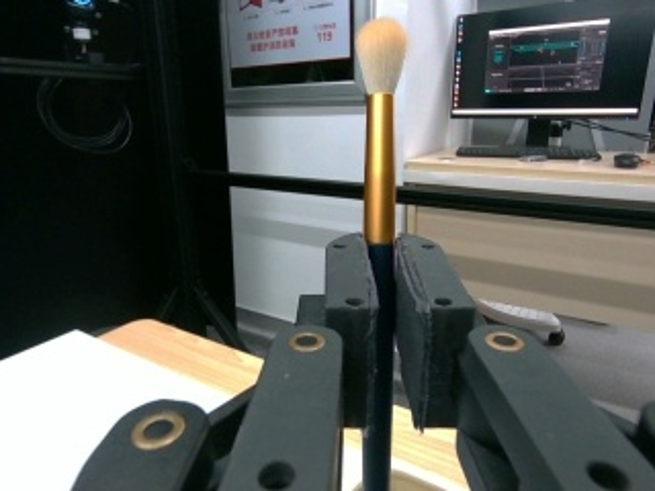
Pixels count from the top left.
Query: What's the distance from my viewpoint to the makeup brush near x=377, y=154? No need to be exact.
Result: Roughly 0.1 meters
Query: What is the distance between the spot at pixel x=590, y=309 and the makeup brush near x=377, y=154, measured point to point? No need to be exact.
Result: Roughly 1.3 meters
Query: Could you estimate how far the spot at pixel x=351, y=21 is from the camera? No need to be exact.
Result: Roughly 1.3 meters
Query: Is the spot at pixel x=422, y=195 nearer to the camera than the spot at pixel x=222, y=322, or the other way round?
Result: The spot at pixel x=422, y=195
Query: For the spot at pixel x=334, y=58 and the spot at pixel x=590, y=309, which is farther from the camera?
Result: The spot at pixel x=334, y=58
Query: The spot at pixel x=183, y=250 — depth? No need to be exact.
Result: Roughly 1.6 meters
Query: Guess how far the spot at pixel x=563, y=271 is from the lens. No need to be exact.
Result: Roughly 1.2 meters
